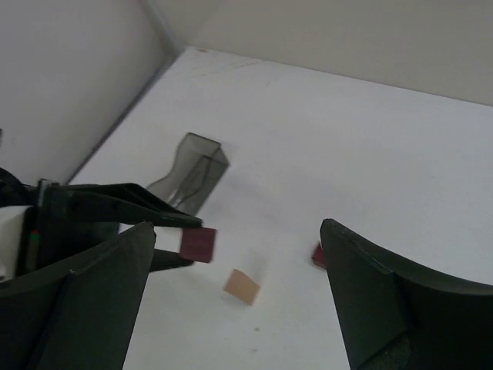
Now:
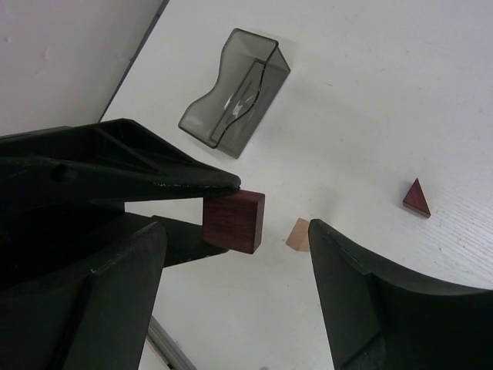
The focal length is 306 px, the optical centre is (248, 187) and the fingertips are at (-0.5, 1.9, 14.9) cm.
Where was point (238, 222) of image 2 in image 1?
[202, 244]
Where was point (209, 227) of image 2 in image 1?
[184, 247]
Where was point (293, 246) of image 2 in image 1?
[230, 290]
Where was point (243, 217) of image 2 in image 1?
[205, 241]
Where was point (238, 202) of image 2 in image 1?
[202, 231]
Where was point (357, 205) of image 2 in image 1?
[278, 263]
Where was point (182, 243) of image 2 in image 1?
[164, 258]
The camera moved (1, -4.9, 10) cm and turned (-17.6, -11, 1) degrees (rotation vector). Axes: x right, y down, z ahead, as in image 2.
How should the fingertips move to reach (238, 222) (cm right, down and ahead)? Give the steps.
Same point in image 1: (202, 244)
Lens distortion: small
Without the rotation = (202, 244) rotated by (17.6, 11, -1) degrees = (262, 149)
Disparity in y = 149 − 222 = -73 px
Pixels from centre = 149 − 187 = -38 px
Depth = (focal length × move down − pixels from centre × move ahead) ÷ disparity = (306 × (-4.9) − (-38) × 10) ÷ (-73) = (-1499.4 − (-380)) ÷ (-73) = -1119.4 ÷ (-73) = 15.3 cm
Right of the camera = (x − centre x) × depth ÷ focal length = (238 − 248) × 15.3 ÷ 306 = -0.5 cm
Down from the camera = (y − centre y) × depth ÷ focal length = (222 − 187) × 15.3 ÷ 306 = 1.8 cm
From the fingertips = (right, down, depth) − fingertips = (-0.5, 1.8, 15.3) − (-0.5, 1.9, 14.9) = (0.0, -0.1, 0.4) cm
Is that point where the fingertips would close? yes
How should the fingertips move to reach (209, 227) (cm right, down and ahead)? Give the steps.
Same point in image 1: (184, 247)
Lens distortion: small
Without the rotation = (184, 247) rotated by (17.6, 11, -1) degrees = (245, 152)
Disparity in y = 152 − 227 = -75 px
Pixels from centre = 152 − 187 = -35 px
Depth = (focal length × move down − pixels from centre × move ahead) ÷ disparity = (306 × (-4.9) − (-35) × 10) ÷ (-75) = (-1499.4 − (-350)) ÷ (-75) = -1149.4 ÷ (-75) = 15.3 cm
Right of the camera = (x − centre x) × depth ÷ focal length = (209 − 248) × 15.3 ÷ 306 = -2.0 cm
Down from the camera = (y − centre y) × depth ÷ focal length = (227 − 187) × 15.3 ÷ 306 = 2.0 cm
From the fingertips = (right, down, depth) − fingertips = (-2.0, 2.0, 15.3) − (-0.5, 1.9, 14.9) = (-1.5, 0.1, 0.4) cm
Is that point where the fingertips would close? yes
